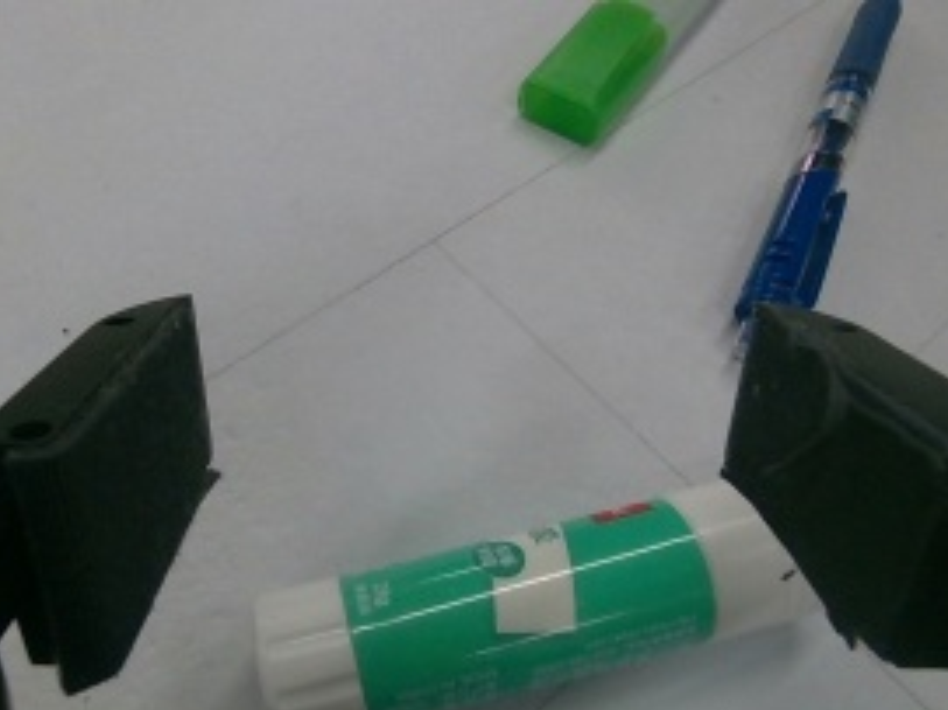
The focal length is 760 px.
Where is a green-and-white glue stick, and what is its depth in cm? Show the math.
Position in the image: (460, 627)
Endpoints: (512, 537), (549, 683)
Apparent size = √((549 − 512)² + (683 − 537)²) = 151 px
True size ≈ 2.3 cm
Distance = focal length × true size ÷ apparent size = 760 × 2.3 ÷ 151 = 11.6 cm
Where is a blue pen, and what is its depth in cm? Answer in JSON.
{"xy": [788, 271], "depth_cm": 16.8}
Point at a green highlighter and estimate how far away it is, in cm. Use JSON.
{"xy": [585, 82], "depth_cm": 19.2}
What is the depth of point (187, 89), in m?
0.207
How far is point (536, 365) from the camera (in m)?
0.166
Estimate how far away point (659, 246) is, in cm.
18.3
